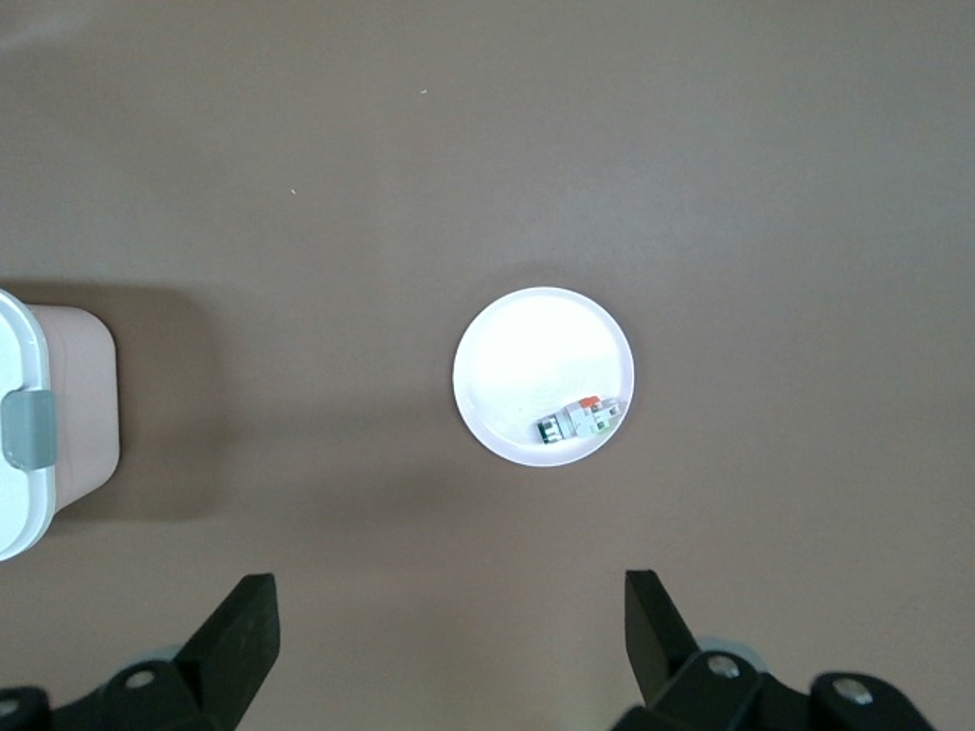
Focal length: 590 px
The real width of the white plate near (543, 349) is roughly 0.186 metres.
